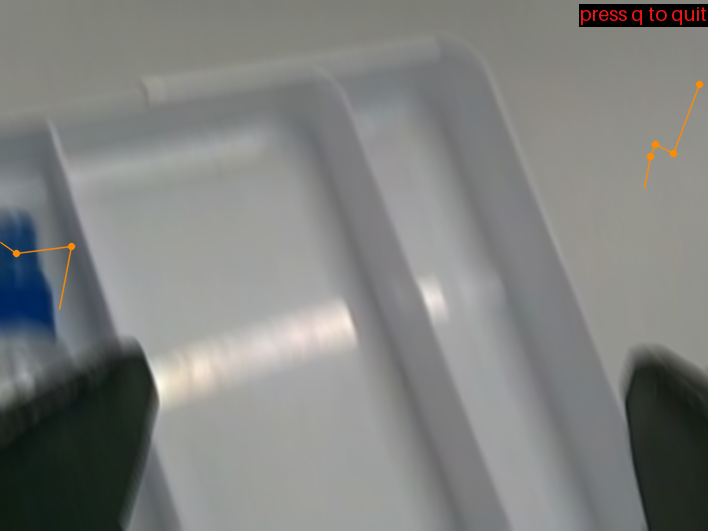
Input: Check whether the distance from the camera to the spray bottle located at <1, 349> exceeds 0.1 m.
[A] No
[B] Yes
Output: B
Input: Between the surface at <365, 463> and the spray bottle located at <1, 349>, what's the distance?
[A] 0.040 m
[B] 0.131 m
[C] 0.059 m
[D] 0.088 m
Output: B
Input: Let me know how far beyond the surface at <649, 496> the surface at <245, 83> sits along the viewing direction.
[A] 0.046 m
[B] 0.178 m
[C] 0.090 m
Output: B
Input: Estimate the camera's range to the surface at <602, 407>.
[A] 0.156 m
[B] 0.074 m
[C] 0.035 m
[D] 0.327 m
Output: D
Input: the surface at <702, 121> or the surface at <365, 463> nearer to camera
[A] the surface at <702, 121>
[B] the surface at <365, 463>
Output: B
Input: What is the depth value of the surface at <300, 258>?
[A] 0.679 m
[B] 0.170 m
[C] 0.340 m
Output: C
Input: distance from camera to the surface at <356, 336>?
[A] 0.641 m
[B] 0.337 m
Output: B
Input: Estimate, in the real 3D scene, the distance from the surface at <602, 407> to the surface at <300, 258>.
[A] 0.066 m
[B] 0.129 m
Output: B
